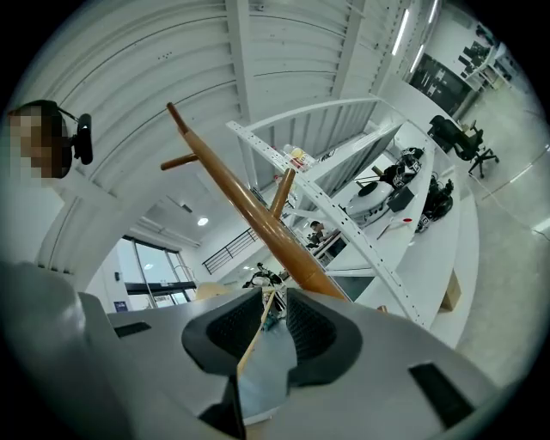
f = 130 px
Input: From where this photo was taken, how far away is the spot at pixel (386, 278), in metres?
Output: About 0.311 metres
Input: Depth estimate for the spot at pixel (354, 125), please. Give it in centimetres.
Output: About 119.3 centimetres
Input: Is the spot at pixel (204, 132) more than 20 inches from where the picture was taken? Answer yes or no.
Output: Yes
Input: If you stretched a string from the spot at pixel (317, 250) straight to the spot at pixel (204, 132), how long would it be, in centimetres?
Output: About 230.0 centimetres
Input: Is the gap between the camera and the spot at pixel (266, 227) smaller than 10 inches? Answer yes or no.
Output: Yes
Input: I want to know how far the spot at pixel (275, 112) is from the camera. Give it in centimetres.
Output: About 154.1 centimetres
